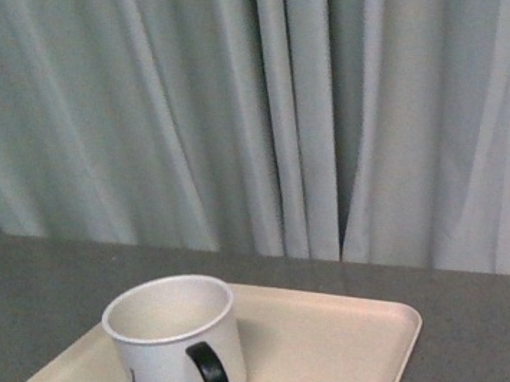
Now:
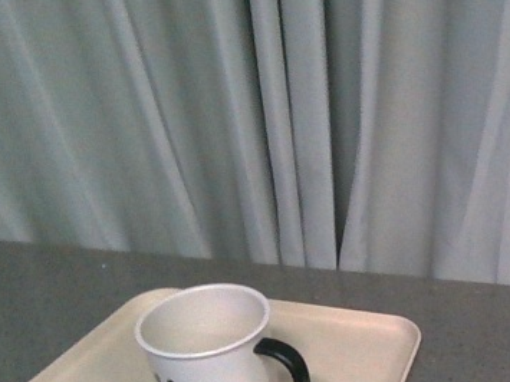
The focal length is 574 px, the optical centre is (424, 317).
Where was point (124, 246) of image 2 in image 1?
[133, 239]
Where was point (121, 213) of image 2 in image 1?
[130, 207]
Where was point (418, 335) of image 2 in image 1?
[419, 320]
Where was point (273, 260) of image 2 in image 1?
[278, 252]
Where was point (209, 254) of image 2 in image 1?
[216, 247]
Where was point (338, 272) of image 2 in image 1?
[341, 263]
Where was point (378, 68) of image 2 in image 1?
[380, 65]
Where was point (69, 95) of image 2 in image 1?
[82, 93]
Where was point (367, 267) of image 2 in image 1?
[369, 259]
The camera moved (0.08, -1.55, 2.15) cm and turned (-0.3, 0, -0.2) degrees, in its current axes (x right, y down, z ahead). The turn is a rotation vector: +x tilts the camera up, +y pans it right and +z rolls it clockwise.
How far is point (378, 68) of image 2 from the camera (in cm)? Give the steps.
Same point in image 1: (380, 65)
Lens distortion: small
With the camera's turn undone = (380, 65) rotated by (0.3, 0, 0.2) degrees = (381, 61)
Parallax in y = 61 - 68 = -7 px, too small to triangulate
Depth: about 51.9 cm
